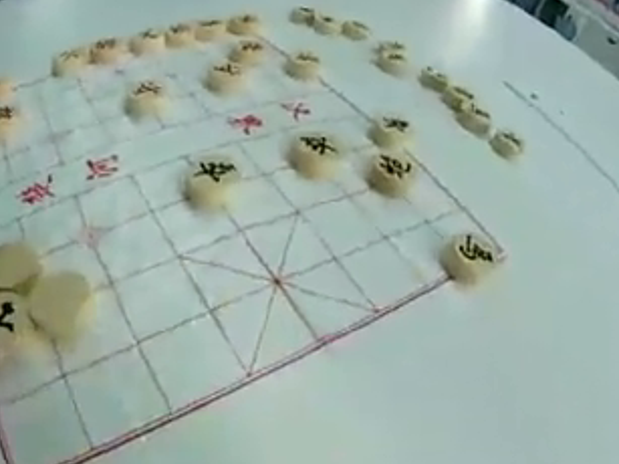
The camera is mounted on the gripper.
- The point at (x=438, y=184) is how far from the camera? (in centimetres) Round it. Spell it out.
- twenty-four centimetres
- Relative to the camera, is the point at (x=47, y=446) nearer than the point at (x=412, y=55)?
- yep
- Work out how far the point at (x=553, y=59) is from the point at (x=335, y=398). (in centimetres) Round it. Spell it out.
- sixty-eight centimetres
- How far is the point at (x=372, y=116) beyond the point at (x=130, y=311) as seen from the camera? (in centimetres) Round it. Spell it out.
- thirteen centimetres
